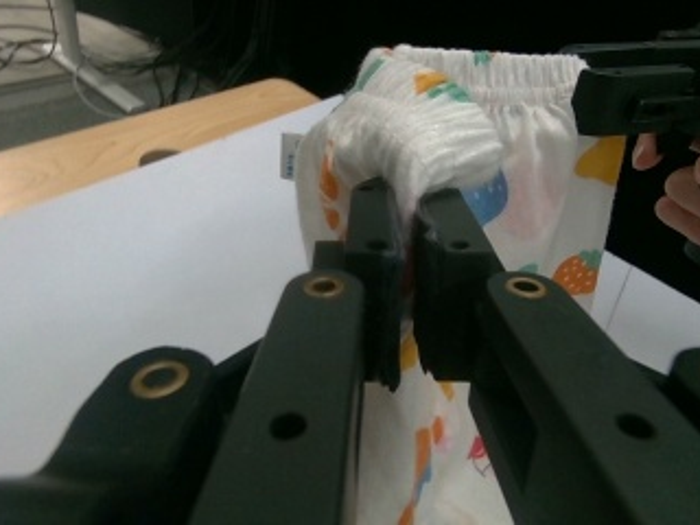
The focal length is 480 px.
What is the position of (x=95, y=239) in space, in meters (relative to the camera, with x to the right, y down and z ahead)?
(-0.180, -0.016, 0.341)

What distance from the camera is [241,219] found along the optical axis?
394mm

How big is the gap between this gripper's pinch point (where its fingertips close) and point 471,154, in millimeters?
31

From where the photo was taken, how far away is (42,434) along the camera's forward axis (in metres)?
0.242

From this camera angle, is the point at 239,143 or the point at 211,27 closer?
the point at 239,143

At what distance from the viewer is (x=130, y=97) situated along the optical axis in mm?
1637

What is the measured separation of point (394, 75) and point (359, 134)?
1.01 inches

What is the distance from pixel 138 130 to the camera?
485 mm

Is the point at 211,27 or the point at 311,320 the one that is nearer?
the point at 311,320

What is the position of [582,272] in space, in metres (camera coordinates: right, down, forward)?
(0.102, 0.004, 0.205)

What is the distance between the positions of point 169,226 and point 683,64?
1.093ft

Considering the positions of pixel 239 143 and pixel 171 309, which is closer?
pixel 171 309

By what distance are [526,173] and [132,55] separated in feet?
6.883

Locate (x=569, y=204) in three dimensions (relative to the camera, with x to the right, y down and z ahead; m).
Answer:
(0.089, -0.024, 0.189)

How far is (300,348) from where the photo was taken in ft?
0.206

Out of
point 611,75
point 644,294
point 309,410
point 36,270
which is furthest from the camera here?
point 644,294

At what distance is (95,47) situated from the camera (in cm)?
185.7

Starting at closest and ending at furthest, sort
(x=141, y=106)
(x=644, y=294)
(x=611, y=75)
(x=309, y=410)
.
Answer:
(x=309, y=410) → (x=611, y=75) → (x=644, y=294) → (x=141, y=106)

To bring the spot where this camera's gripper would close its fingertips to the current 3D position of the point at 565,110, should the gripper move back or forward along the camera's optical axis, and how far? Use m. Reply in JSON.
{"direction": "forward", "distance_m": 0.062}

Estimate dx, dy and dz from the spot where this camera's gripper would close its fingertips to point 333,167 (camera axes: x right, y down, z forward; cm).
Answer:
(-1.3, -2.1, 2.3)

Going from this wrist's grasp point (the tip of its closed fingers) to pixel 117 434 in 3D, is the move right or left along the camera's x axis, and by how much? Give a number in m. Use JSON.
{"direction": "left", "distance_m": 0.033}

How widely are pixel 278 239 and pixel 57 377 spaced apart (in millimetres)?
181

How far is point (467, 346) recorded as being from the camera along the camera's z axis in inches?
3.34

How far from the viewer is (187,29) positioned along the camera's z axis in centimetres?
168.5

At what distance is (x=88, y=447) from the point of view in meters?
0.050

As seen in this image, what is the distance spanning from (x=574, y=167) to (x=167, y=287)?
262mm

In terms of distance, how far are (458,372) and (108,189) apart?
0.371 metres
